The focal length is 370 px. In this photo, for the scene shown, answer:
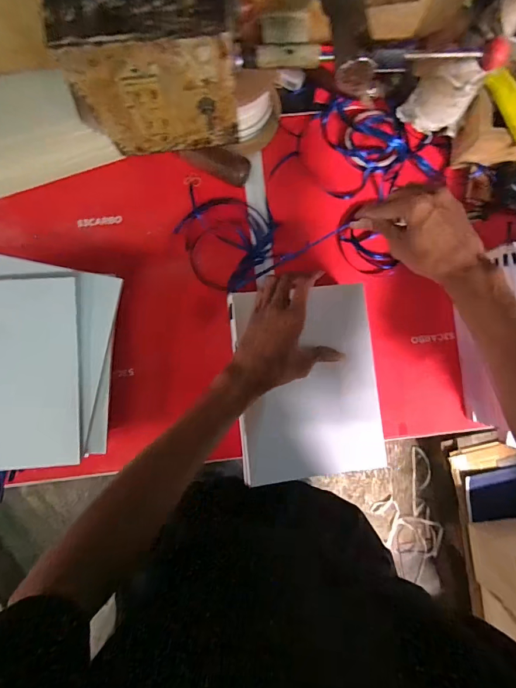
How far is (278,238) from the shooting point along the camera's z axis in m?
0.54

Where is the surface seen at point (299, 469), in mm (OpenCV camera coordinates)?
(52, 152, 459)

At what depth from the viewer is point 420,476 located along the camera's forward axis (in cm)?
128.5

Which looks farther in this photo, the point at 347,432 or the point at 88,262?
the point at 88,262

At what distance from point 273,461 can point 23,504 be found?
1.22m

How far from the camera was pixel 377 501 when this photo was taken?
1.29 m

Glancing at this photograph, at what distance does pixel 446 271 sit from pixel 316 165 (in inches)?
11.85

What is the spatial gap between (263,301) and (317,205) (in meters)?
0.21

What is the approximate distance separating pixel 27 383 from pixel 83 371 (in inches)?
6.08

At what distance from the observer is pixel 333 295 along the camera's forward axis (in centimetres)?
46.6

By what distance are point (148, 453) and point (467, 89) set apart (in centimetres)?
53.8

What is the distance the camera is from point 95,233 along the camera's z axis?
55.7cm

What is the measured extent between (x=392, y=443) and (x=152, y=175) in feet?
3.73

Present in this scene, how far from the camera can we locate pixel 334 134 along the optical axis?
1.826 ft

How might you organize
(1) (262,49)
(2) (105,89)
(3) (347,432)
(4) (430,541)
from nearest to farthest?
(2) (105,89)
(1) (262,49)
(3) (347,432)
(4) (430,541)

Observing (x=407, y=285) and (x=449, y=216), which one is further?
(x=407, y=285)

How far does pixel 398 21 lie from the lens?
1.155ft

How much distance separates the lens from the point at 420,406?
53.9cm

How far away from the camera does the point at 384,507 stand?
4.223ft

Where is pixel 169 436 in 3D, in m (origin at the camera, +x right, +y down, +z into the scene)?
(-0.086, 0.090, 0.372)

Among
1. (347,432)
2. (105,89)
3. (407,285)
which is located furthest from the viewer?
(407,285)

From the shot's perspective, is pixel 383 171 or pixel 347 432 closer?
pixel 347 432

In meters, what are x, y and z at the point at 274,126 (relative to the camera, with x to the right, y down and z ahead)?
(0.026, -0.329, 0.549)
